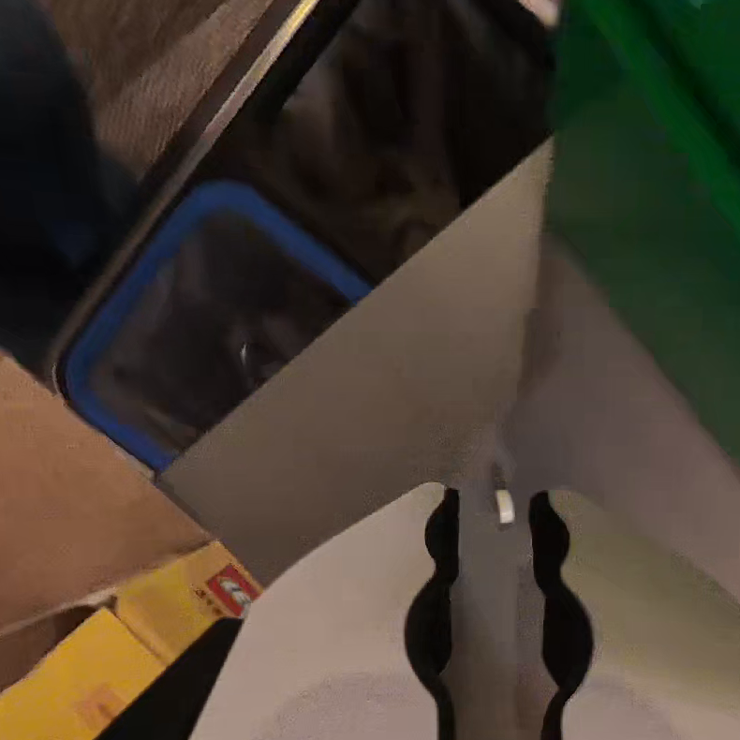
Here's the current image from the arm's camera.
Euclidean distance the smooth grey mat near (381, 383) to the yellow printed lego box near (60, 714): 10 cm
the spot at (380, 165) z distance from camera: 71 cm
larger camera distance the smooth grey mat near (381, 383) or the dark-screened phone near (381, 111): the dark-screened phone
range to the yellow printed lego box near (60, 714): 12 cm
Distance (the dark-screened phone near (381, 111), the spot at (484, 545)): 53 cm
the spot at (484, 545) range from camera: 18 cm
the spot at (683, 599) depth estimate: 9 cm
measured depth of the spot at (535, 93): 56 cm
